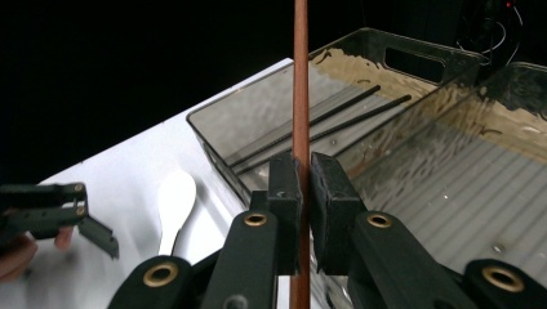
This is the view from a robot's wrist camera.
* **camera distance difference point <154, 146> vs point <466, 67>:** 11cm
* **point <48, 231> range from camera:** 23cm
* **point <427, 90> vs point <507, 178> closest:** point <507, 178>
* **point <109, 108> vs point <408, 80> nearer:** point <408, 80>
* **point <427, 90> ↔ point <466, 67> distance:** 5cm
* **straight-line distance point <154, 146> to point <48, 231>:** 18cm
